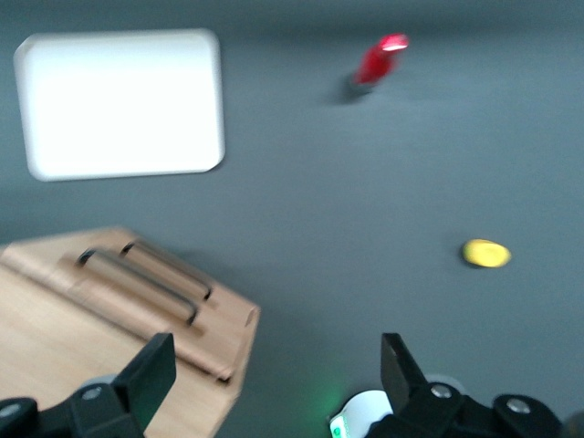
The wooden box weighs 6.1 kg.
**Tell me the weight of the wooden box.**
6.1 kg

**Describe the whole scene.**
A white rectangular tray-like object, a red cylindrical object and a small yellow round object rest on a blue-grey surface. A light wooden box with two dark handles sits at the lower left. Black gripper parts reach in along the bottom edge, with a white object showing a green glow between them.

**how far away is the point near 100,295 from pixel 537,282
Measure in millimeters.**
831 millimeters

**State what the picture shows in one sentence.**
It shows a robot gripper's view of a blue-grey surface holding a wooden box with dark handles, a white rectangular object, a red object and a yellow object.

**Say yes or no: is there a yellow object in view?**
Yes, there is a yellow object.

